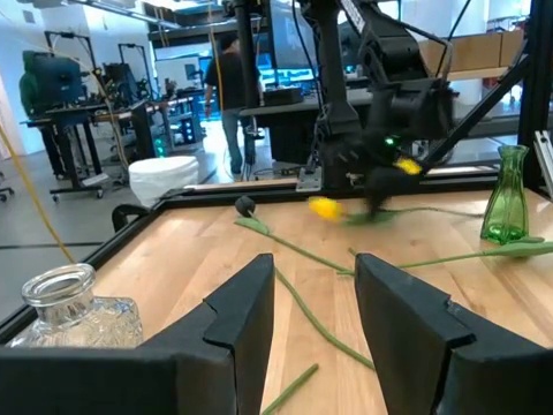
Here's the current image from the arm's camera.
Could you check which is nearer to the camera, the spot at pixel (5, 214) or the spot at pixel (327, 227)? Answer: the spot at pixel (327, 227)
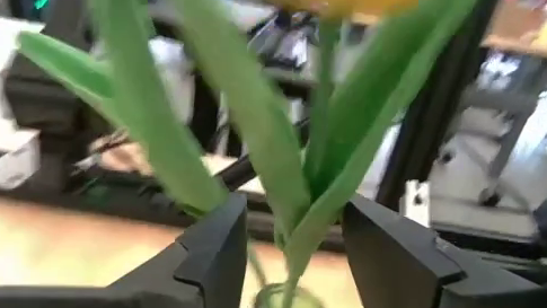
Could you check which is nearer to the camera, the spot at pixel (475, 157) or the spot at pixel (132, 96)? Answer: the spot at pixel (132, 96)
